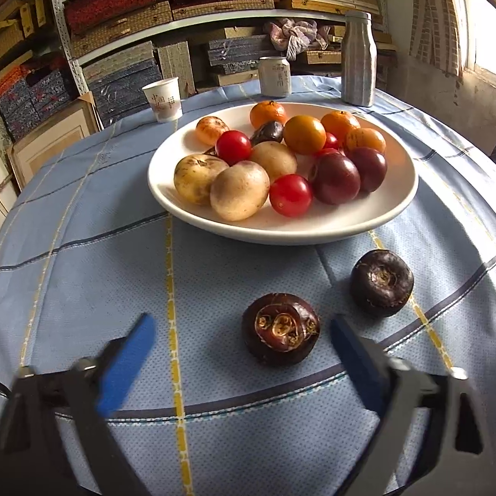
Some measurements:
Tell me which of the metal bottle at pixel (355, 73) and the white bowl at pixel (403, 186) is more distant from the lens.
The metal bottle.
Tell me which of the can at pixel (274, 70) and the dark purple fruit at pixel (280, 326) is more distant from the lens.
The can.
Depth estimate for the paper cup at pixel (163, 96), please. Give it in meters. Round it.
0.35 m, roughly.
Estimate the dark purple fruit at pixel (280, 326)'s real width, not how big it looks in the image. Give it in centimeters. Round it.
About 4 cm, judging by the image.
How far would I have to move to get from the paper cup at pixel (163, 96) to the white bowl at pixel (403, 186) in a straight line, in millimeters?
Straight line: 409 mm.
